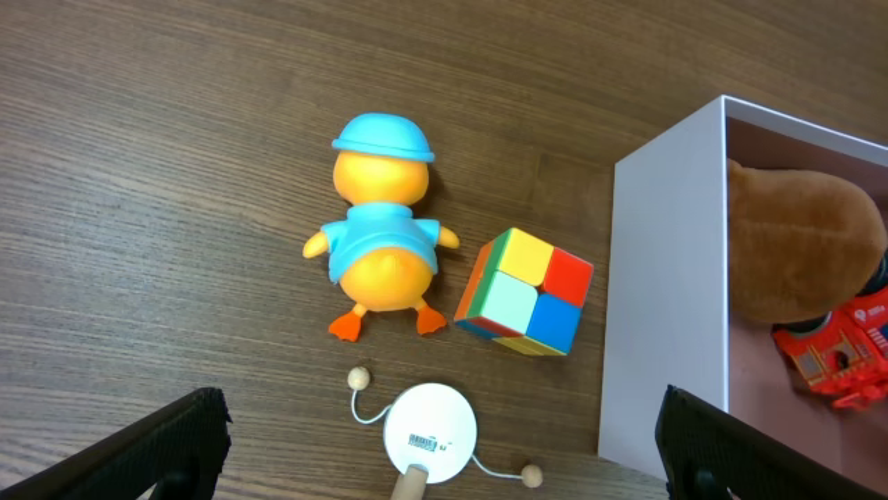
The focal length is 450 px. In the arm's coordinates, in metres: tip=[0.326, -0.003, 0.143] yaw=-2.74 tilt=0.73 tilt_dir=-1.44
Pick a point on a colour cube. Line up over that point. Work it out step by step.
Colour cube: pixel (522, 300)
Spot straight below the gripper: (374, 379)
Offset right in the image: about 0.066 m
Offset up in the image: about 0.039 m
Image right, in the arm's axes = (cos(yaw), sin(yaw)) = (cos(-2.74), sin(-2.74)) = (-0.920, -0.391)
Image up, in the arm's axes = (-sin(yaw), cos(yaw)) = (0.391, -0.920)
Move = offset right * image right + offset up * image up = 0.066 * (-0.920, -0.391) + 0.039 * (0.391, -0.920) = (-0.045, -0.062) m
Goal = tip + move = (0.326, -0.003) + (-0.045, -0.062) = (0.281, -0.065) m
Length of the move = sqrt((-0.045)^2 + (-0.062)^2) = 0.077 m
Lined up already (within 0.02 m)? 0.077 >= 0.02, so no
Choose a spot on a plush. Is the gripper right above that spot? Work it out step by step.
Plush: pixel (806, 227)
Spot straight below the gripper: (374, 379)
Offset right in the image: about 0.228 m
Offset up in the image: about 0.085 m
Image right, in the arm's axes = (cos(yaw), sin(yaw)) = (cos(-2.74), sin(-2.74)) = (-0.920, -0.391)
Image up, in the arm's axes = (-sin(yaw), cos(yaw)) = (0.391, -0.920)
Move = offset right * image right + offset up * image up = 0.228 * (-0.920, -0.391) + 0.085 * (0.391, -0.920) = (-0.177, -0.167) m
Goal = tip + move = (0.326, -0.003) + (-0.177, -0.167) = (0.149, -0.170) m
Length of the move = sqrt((-0.177)^2 + (-0.167)^2) = 0.243 m
Lined up (within 0.02 m)? 0.243 >= 0.02, so no
